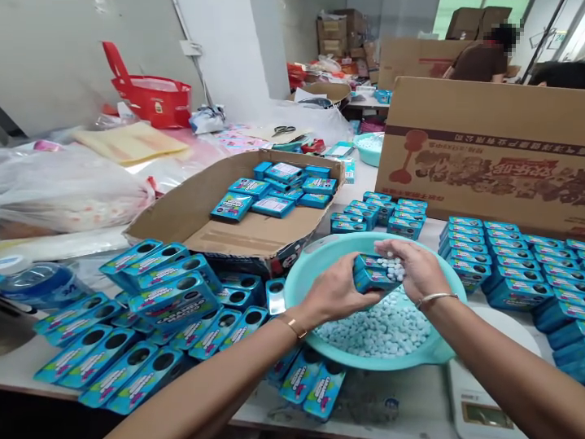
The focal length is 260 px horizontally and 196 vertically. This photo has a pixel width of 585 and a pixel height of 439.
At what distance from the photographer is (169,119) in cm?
110.4

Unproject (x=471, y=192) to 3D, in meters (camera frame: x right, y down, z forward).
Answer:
(0.495, -0.094, 0.612)

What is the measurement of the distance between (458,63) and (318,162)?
1.893m

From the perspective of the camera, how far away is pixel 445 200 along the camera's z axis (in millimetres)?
669

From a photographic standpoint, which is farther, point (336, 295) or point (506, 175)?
point (506, 175)

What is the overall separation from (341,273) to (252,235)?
0.419 meters

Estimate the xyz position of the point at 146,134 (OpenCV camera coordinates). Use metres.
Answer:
(-0.529, -0.431, 1.080)

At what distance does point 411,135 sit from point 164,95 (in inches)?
37.57

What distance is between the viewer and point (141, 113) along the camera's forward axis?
3.603 ft

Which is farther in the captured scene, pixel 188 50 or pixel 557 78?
pixel 188 50

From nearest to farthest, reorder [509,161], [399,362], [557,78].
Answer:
[399,362], [509,161], [557,78]

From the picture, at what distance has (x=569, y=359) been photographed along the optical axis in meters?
0.373

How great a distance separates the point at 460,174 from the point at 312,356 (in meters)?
0.606

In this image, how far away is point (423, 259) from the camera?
339mm

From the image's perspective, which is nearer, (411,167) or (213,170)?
(411,167)

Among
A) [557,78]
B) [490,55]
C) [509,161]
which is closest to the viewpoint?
[509,161]

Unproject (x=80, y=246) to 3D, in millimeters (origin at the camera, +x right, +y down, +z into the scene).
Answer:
(-456, 71, 727)

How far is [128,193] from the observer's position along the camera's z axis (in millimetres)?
839

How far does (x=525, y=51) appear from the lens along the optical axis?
156.73 inches

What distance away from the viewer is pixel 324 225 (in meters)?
0.742

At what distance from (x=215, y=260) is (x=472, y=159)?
0.642 m

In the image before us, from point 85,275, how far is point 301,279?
49.2 centimetres

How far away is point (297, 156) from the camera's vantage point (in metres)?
0.913
